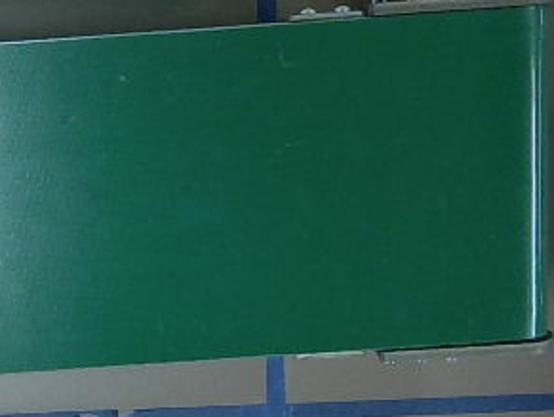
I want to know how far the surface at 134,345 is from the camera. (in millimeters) 399 millimeters.
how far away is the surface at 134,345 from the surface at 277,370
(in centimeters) 10.7 centimeters.
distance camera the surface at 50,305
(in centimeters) 39.5 centimeters.
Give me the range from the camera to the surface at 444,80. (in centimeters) 38.9 centimeters.
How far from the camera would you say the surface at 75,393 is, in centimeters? 47.6 centimeters.
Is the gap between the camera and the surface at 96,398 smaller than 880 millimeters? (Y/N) Y.
